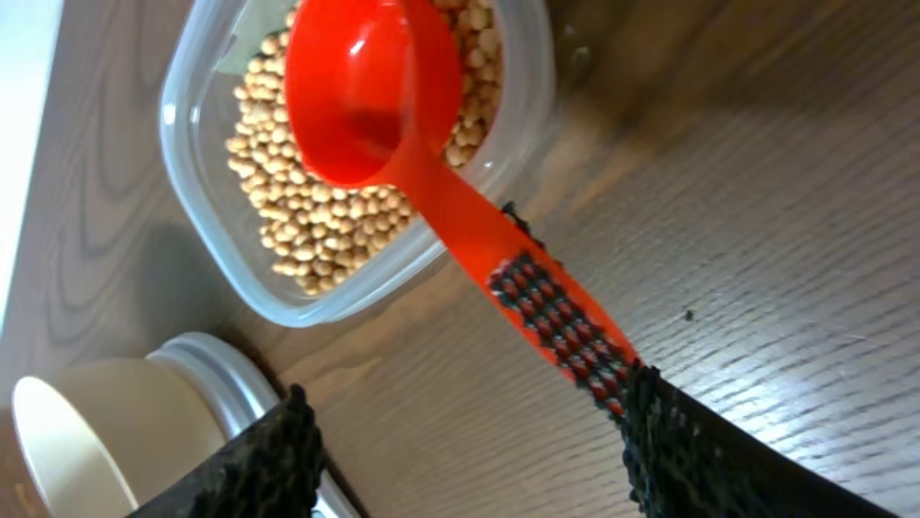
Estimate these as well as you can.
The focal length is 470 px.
[request] What is the distance that the fingertips are from the scoop located at x=371, y=76 in centimeters?
[reply] The scoop located at x=371, y=76 lies roughly 12.2 cm from the fingertips.
